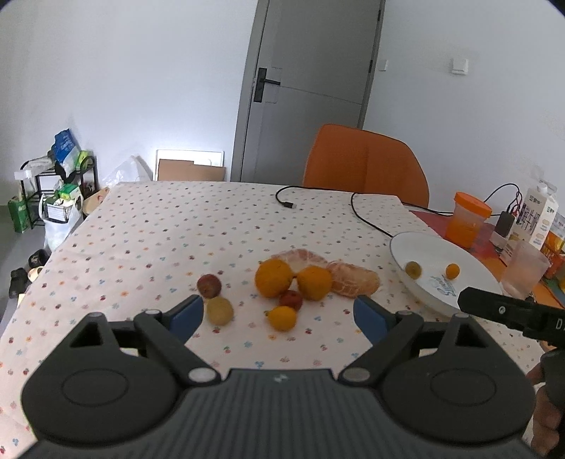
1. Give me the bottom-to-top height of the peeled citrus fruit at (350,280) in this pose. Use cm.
3.1
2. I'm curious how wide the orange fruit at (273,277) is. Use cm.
4.0
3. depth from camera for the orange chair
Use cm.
78.2
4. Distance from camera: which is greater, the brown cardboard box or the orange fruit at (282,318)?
brown cardboard box
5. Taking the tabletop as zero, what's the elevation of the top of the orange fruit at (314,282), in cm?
2.9
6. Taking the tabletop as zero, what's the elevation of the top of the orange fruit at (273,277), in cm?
3.7
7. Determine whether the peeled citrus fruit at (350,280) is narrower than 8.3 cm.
yes
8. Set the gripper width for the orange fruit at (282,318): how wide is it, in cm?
2.7
